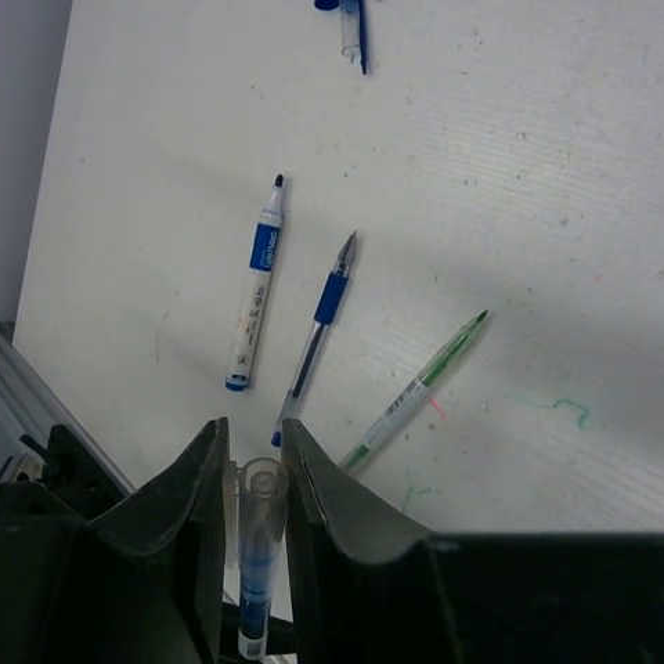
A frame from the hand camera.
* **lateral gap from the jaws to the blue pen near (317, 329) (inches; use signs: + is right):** 1.3
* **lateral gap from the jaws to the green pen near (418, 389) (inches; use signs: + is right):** 3.2
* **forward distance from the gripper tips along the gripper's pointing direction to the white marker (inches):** 6.4
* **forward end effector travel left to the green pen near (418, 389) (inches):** 2.9
